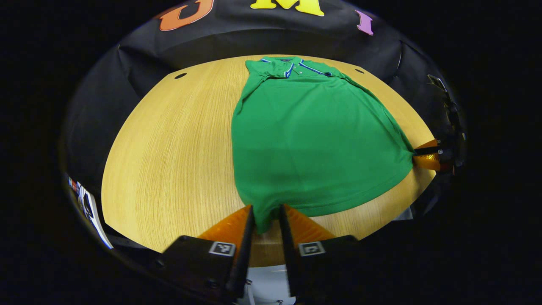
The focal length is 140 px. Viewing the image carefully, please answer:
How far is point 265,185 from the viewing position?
14.9 cm

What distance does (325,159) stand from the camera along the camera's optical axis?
0.540ft

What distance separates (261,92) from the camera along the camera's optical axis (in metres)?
0.24

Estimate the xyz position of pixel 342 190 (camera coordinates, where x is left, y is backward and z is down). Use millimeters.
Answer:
(-89, -144, 49)

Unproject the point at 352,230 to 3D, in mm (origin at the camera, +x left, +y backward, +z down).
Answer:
(-99, -118, 103)

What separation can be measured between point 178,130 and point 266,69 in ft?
0.97

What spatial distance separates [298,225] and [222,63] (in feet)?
1.97

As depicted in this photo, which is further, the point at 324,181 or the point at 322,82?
the point at 322,82

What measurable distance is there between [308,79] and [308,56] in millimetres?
404

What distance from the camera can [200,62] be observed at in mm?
426

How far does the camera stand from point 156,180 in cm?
14.9

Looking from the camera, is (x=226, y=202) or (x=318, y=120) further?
(x=318, y=120)

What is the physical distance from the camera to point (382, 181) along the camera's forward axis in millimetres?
147

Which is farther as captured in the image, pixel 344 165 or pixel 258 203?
pixel 344 165

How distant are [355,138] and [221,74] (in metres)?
0.40

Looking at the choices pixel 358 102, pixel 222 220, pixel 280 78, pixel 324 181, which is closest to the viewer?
pixel 222 220

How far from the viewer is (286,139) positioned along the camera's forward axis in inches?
7.17

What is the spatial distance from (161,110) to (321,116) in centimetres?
35.6

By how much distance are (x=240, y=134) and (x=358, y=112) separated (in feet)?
0.77

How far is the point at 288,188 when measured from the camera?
147 millimetres

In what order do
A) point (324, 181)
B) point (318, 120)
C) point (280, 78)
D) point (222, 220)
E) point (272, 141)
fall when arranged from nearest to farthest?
point (222, 220)
point (324, 181)
point (272, 141)
point (318, 120)
point (280, 78)

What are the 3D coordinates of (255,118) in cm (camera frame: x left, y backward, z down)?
(2.2, -20.4, -6.6)

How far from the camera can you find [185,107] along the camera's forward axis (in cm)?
23.4
